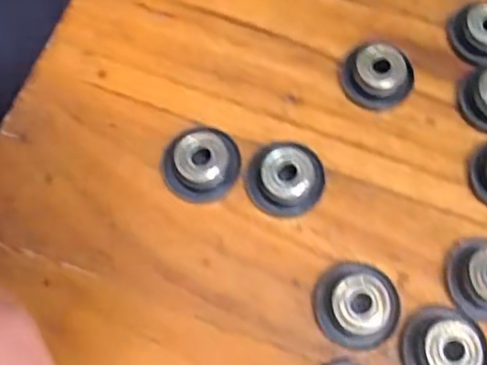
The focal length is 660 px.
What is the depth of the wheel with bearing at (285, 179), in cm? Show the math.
Edges: (245, 179), (325, 179)
Real size ≈ 3.3 cm
Size in pixels = 325 − 245 = 80 px
Depth = focal length × real size ÷ size in pixels = 660 × 3.3 ÷ 80 = 27.2 cm
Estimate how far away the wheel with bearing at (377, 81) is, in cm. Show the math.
Edges: (340, 76), (414, 76)
Real size ≈ 3.3 cm
Size in pixels = 414 − 340 = 74 px
Depth = focal length × real size ÷ size in pixels = 660 × 3.3 ÷ 74 = 29.4 cm
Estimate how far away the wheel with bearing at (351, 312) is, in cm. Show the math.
Edges: (312, 305), (400, 305)
Real size ≈ 3.4 cm
Size in pixels = 400 − 312 = 88 px
Depth = focal length × real size ÷ size in pixels = 660 × 3.4 ÷ 88 = 25.5 cm
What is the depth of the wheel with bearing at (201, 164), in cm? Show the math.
Edges: (162, 166), (241, 166)
Real size ≈ 3.3 cm
Size in pixels = 241 − 162 = 79 px
Depth = focal length × real size ÷ size in pixels = 660 × 3.3 ÷ 79 = 27.6 cm
